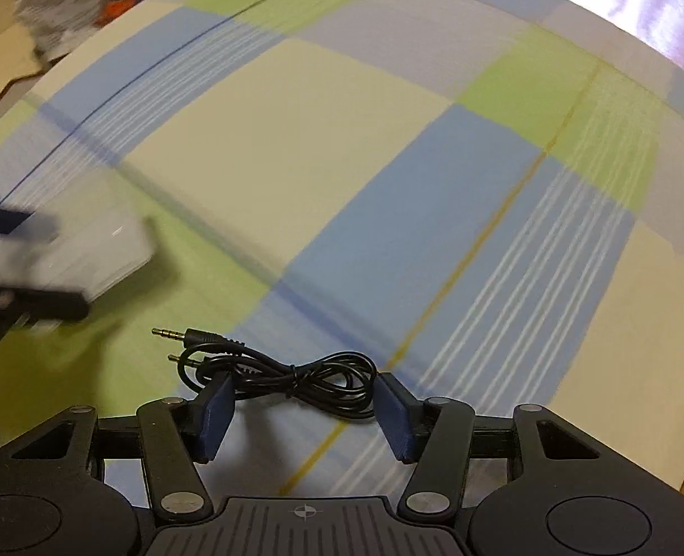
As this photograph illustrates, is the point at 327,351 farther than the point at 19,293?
Yes

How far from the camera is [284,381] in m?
0.148

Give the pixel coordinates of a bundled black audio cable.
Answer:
(284, 370)

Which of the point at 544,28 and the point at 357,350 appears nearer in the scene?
the point at 357,350

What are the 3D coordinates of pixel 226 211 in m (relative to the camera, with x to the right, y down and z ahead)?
(-0.063, -0.037, 0.223)

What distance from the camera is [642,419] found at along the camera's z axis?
0.168 meters

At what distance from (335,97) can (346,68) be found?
35 millimetres

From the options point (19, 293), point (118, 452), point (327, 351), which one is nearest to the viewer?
point (118, 452)

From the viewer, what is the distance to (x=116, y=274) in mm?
181

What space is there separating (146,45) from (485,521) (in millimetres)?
404

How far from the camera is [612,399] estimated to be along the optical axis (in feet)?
0.569

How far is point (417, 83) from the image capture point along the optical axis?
0.268 m

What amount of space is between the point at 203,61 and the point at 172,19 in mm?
99

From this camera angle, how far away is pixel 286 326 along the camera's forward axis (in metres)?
0.194

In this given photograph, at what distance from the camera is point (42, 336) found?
190mm

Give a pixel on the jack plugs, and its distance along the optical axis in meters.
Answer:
[172, 334], 0.188 meters

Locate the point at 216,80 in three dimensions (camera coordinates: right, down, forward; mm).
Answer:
(-90, -147, 275)

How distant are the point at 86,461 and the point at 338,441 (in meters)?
0.123

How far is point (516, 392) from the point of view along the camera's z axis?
0.178m
